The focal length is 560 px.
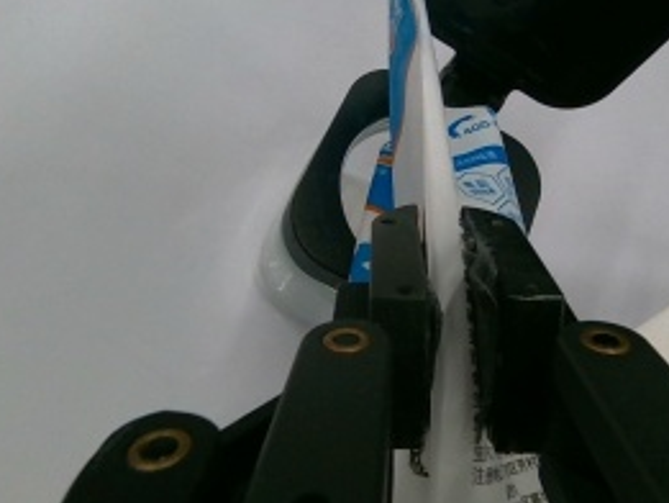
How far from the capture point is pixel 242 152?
24.8 centimetres

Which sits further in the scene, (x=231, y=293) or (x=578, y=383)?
(x=231, y=293)

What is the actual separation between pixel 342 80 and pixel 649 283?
196 mm

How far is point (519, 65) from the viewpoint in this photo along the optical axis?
172 millimetres

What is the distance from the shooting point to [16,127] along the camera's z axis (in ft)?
0.743

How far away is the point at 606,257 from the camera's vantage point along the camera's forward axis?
0.284 meters

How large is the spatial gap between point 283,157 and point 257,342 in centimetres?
8.3

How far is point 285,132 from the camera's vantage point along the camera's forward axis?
25.6 centimetres

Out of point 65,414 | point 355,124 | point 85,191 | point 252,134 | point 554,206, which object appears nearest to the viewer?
point 355,124

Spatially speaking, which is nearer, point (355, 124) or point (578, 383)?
point (578, 383)

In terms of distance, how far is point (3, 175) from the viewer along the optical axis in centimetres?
22.1

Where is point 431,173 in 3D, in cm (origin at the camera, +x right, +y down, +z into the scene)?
(1.9, -1.5, 10.7)

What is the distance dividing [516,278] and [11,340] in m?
0.190

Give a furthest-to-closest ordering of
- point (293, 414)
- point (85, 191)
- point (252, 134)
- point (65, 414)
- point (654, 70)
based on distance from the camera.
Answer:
1. point (654, 70)
2. point (252, 134)
3. point (85, 191)
4. point (65, 414)
5. point (293, 414)

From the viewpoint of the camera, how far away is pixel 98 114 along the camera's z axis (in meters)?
0.236

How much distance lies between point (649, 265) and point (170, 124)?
25.5cm

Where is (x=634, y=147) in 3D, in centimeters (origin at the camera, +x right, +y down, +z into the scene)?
(17.6, -6.1, 31.1)

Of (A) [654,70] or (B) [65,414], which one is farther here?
(A) [654,70]

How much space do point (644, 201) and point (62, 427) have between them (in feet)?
0.992

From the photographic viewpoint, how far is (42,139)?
0.228m

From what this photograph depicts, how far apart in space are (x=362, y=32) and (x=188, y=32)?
0.279ft

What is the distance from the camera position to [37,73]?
0.769 ft

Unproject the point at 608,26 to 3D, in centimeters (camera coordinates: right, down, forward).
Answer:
(7.9, -6.5, 15.3)
